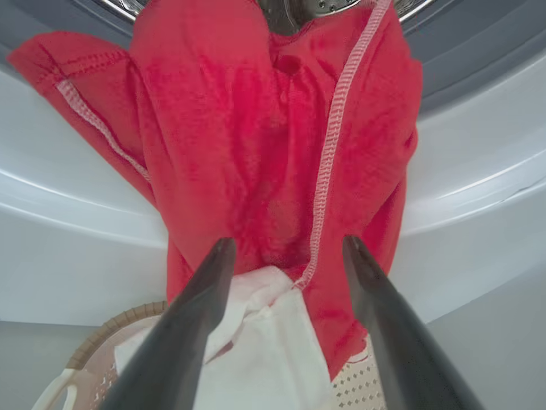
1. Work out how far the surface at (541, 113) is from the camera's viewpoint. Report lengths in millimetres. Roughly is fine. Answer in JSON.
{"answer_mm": 141}
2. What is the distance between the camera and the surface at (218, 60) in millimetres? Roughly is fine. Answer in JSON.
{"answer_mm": 125}
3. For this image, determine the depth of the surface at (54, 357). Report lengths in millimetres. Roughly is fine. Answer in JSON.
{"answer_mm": 336}
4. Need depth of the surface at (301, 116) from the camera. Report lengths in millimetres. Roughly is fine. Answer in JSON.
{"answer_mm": 128}
